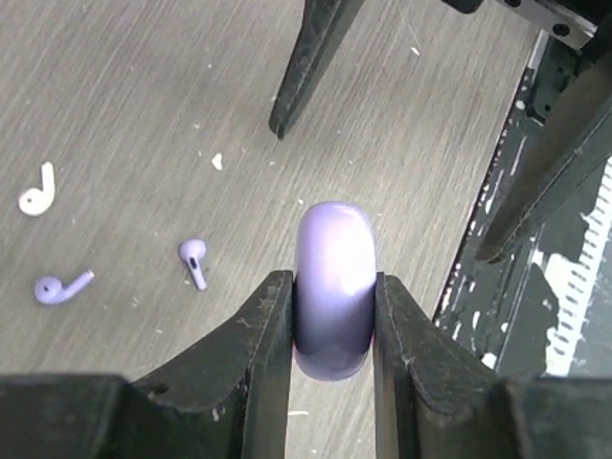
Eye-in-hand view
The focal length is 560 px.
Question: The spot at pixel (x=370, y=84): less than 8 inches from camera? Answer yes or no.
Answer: No.

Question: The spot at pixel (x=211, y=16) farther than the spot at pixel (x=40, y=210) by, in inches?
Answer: 2.1 inches.

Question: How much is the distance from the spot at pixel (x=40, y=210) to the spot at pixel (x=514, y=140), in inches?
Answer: 14.1 inches.

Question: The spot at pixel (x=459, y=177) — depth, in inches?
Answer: 17.1 inches.

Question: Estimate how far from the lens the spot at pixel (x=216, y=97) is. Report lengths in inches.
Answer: 15.1 inches.

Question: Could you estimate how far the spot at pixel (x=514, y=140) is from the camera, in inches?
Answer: 17.9 inches.

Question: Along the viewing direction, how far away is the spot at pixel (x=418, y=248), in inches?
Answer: 16.3 inches.

